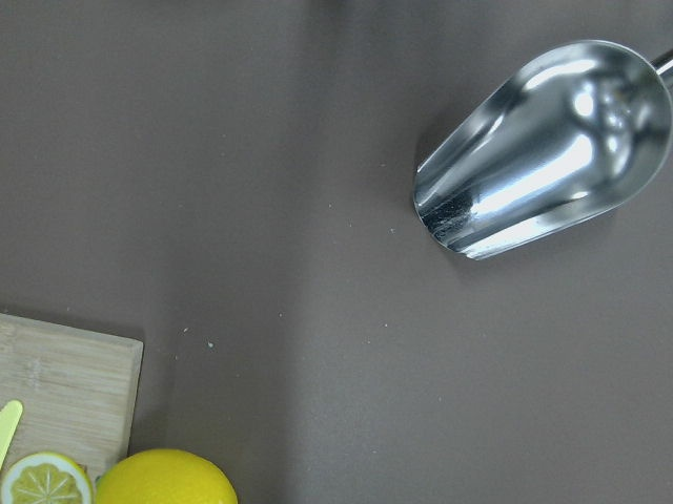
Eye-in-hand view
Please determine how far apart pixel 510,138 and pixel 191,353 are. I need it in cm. 25.0
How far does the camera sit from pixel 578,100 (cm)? 28.9
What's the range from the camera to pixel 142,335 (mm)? 332
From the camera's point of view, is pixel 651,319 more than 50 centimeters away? no
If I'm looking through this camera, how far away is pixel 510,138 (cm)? 29.7
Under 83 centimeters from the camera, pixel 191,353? yes
